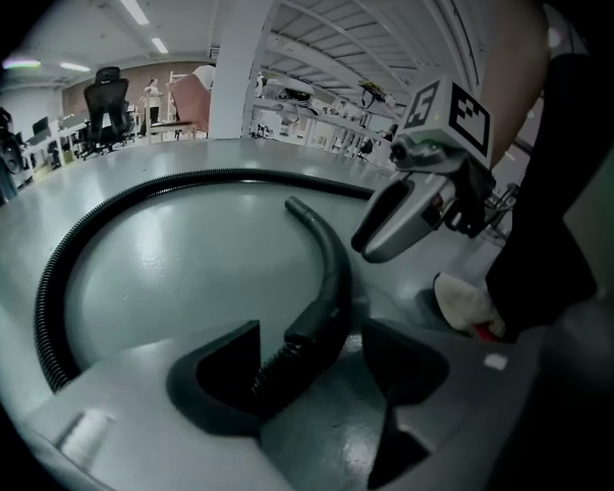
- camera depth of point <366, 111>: 159.6 centimetres
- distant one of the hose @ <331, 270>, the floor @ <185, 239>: The floor
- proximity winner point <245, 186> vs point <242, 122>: Point <245, 186>
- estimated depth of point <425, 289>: 23.5 centimetres
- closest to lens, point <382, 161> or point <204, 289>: Point <204, 289>
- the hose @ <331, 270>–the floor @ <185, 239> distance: 22.5 centimetres
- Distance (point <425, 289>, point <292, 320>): 24.5 centimetres
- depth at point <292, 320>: 16.4 centimetres
